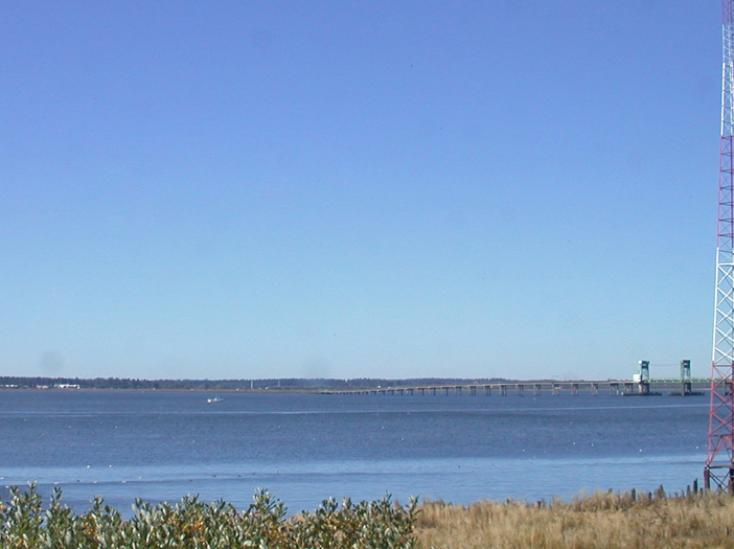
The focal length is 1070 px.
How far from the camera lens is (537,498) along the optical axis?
154 feet

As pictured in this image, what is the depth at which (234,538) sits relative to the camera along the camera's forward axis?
6948 mm

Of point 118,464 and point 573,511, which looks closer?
point 573,511

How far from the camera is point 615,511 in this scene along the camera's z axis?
3229 centimetres

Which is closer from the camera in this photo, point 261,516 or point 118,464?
point 261,516

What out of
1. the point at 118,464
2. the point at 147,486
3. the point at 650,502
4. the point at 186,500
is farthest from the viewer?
the point at 118,464

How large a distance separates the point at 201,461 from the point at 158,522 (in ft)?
207

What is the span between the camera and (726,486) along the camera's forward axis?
1634 inches

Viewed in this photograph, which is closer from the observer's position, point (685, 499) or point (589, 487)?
point (685, 499)

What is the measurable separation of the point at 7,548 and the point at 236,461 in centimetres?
6271

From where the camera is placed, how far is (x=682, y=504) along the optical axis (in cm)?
3415

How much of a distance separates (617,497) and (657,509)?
15.6ft

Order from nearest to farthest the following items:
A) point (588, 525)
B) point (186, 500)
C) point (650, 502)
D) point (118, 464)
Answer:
point (186, 500) < point (588, 525) < point (650, 502) < point (118, 464)

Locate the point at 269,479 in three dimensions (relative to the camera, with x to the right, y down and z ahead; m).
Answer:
(-5.01, 10.43, 54.52)

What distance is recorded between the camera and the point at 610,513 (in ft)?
102

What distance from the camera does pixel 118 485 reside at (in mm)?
50968

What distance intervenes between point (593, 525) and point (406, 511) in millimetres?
20216

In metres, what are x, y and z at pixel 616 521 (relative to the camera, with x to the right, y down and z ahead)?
(6.43, 6.40, 28.69)

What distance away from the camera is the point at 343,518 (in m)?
8.29

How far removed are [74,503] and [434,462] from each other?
3260 centimetres

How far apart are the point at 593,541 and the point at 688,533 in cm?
335

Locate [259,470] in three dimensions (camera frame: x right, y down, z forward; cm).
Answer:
(-619, 1124, 6152)

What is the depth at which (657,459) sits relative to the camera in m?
73.0
